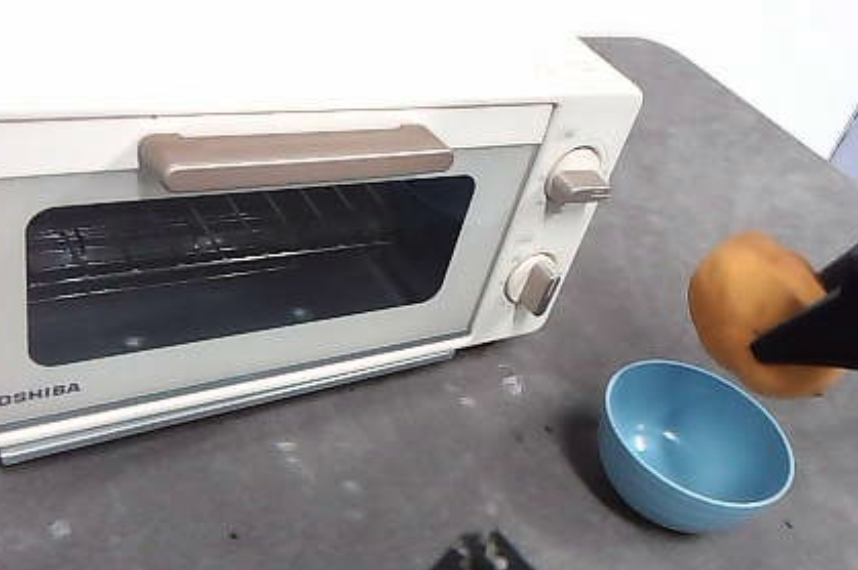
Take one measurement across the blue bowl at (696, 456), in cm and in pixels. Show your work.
Real size ≈ 11.5 cm
Edge pixels: (603, 407), (781, 496)
Apparent size = √((781 - 603)² + (496 - 407)²) = 199 px
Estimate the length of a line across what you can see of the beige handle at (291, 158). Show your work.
Real size ≈ 13.4 cm
Edge pixels: (140, 164), (450, 153)
Apparent size = √((450 - 140)² + (164 - 153)²) = 310 px
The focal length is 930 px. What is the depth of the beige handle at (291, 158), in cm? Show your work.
Distance from the camera = focal length · real size / apparent size = 930 · 13.4 / 310 = 40.2 cm
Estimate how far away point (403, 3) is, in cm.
50.3
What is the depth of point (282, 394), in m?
0.535
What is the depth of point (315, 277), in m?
0.488
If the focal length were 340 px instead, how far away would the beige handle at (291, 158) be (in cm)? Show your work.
Distance from the camera = focal length · real size / apparent size = 340 · 13.4 / 310 = 14.7 cm
